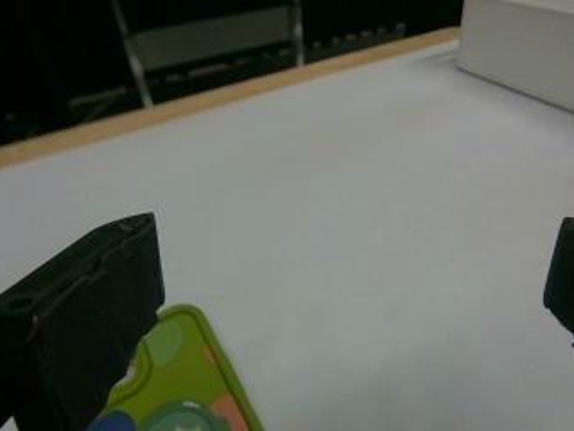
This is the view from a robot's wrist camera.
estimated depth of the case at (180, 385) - 19.8 centimetres
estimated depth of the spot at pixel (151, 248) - 8.3 centimetres
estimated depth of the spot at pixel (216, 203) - 32.3 centimetres
